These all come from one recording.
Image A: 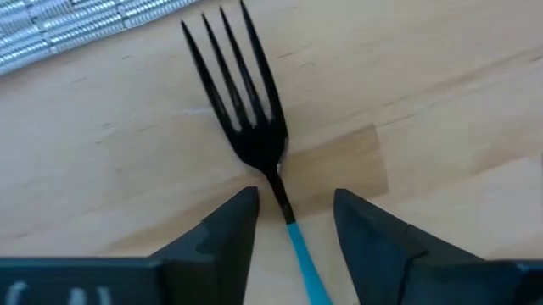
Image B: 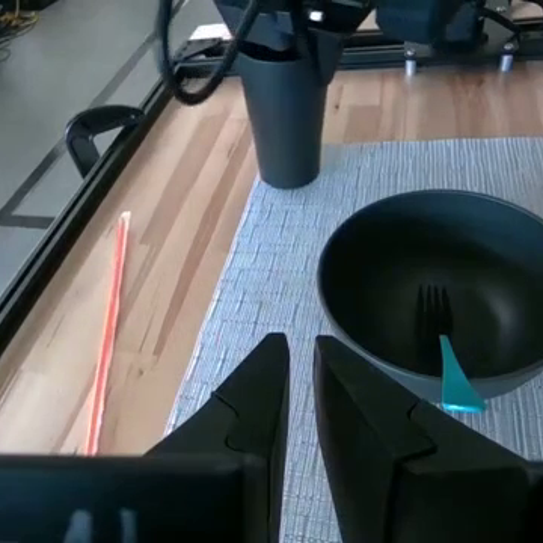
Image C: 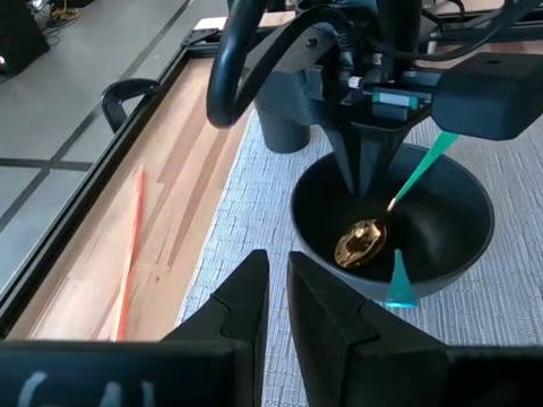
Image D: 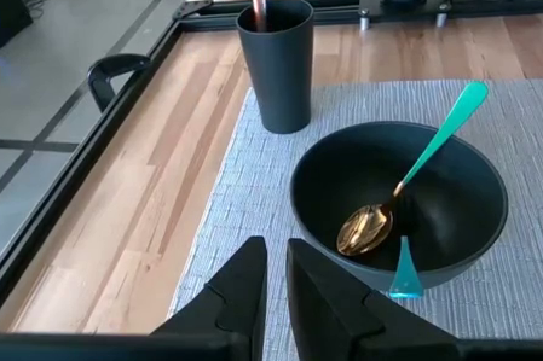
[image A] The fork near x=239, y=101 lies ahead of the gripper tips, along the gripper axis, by 0.7 centimetres.
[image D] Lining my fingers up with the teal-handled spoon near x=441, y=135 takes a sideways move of 15.0 centimetres right.
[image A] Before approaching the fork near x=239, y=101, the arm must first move 2.3 centimetres left and 3.9 centimetres up.
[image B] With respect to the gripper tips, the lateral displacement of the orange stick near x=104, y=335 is 14.8 centimetres left.
